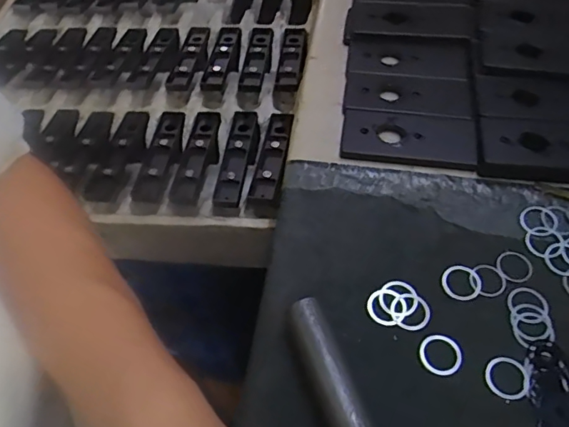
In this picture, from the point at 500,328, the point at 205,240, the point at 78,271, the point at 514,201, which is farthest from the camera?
the point at 205,240

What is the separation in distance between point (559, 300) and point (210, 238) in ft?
1.142

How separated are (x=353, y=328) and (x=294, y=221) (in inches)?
3.67

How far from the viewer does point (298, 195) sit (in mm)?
397

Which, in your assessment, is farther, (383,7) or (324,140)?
(383,7)

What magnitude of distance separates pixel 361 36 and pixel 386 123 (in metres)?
0.109

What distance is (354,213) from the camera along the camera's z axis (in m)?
0.386

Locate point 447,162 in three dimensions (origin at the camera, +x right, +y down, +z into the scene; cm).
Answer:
(12.7, -4.0, 40.2)

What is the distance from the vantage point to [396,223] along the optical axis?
14.94 inches

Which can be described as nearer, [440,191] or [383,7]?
[440,191]

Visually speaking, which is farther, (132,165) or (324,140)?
(132,165)

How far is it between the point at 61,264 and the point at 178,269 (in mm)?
321

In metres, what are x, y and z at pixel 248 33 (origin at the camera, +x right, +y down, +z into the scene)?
(-0.053, -0.263, 0.752)

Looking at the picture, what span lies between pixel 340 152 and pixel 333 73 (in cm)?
10.0

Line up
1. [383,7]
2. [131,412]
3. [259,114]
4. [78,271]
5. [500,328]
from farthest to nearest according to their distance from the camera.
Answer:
[259,114] > [383,7] > [500,328] > [78,271] > [131,412]

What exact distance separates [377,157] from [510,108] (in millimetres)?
117

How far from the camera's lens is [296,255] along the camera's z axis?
14.52 inches

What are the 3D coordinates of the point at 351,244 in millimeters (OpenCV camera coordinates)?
(48, 22, 371)

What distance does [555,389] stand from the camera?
30.8 centimetres

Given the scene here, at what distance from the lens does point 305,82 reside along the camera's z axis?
1.525ft

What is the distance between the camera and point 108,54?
744mm

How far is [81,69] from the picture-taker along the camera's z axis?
28.24 inches

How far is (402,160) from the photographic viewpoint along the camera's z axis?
1.341 ft
